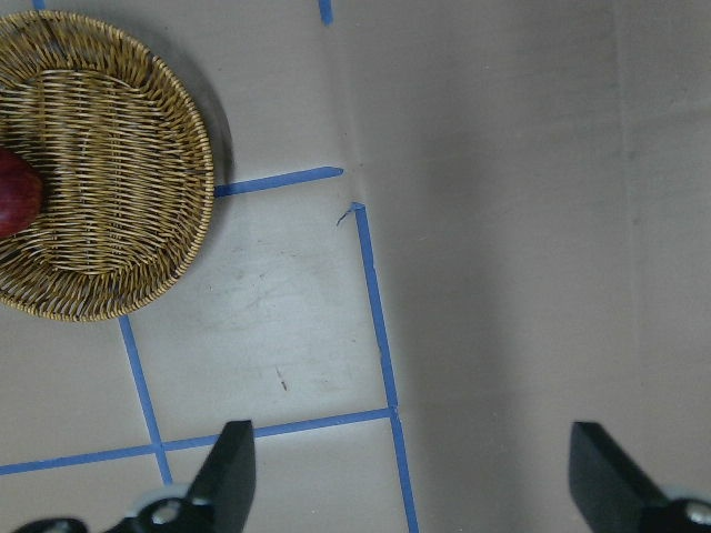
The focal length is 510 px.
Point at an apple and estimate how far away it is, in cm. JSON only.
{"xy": [20, 182], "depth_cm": 40.9}
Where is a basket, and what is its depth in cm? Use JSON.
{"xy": [97, 113], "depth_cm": 43.7}
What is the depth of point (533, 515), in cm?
52.1
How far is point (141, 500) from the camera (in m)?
0.518
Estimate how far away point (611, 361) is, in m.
0.487
